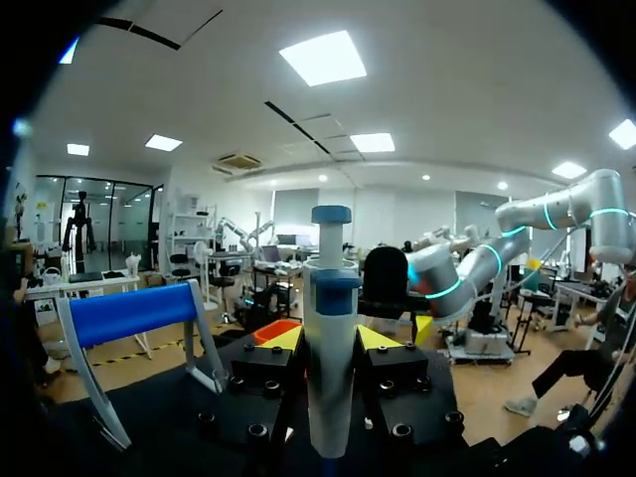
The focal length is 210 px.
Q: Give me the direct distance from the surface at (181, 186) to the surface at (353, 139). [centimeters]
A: approximately 387 centimeters
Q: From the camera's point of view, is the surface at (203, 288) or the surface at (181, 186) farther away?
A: the surface at (181, 186)
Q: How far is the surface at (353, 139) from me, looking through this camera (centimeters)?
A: approximately 283 centimeters
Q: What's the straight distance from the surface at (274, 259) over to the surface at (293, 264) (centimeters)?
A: approximately 23 centimeters
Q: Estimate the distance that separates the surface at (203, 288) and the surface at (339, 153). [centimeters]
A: approximately 337 centimeters
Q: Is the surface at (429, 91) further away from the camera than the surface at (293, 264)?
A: no
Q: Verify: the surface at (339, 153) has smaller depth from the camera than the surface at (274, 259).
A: no
